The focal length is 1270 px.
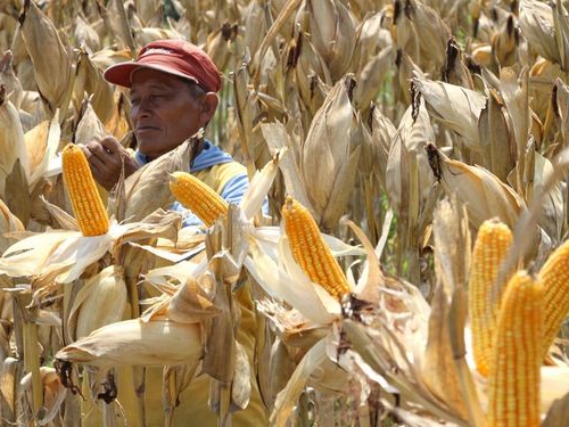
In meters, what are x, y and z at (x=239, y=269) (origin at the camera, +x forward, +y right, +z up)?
(2.11, -0.07, -0.09)

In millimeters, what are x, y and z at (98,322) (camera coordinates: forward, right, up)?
(2280, -333, -195)

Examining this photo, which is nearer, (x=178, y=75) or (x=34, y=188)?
(x=34, y=188)

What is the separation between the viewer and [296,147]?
2.62 metres

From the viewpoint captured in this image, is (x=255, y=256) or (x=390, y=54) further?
(x=390, y=54)

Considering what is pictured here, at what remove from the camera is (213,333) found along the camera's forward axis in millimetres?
2106

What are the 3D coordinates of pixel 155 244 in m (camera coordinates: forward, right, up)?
(2.37, -0.24, -0.06)

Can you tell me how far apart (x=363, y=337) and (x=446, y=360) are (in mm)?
137

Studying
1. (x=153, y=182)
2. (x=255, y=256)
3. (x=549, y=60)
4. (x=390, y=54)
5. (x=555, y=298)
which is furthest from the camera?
(x=390, y=54)

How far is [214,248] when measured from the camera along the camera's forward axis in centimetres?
210

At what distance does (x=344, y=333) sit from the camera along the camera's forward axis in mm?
1782

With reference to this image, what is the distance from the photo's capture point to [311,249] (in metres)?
1.85

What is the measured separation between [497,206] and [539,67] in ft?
5.85

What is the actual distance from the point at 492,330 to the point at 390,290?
8.6 inches

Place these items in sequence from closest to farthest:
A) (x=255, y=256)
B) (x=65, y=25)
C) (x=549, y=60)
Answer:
(x=255, y=256) < (x=549, y=60) < (x=65, y=25)

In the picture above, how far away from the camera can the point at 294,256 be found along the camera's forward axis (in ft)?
6.15

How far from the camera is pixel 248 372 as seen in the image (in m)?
2.28

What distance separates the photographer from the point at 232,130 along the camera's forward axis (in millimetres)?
4442

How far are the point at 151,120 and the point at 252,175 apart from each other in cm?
65

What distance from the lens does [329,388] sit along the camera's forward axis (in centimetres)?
210

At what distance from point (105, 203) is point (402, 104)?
1903 millimetres

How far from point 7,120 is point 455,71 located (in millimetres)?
1107

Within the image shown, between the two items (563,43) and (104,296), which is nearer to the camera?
(104,296)
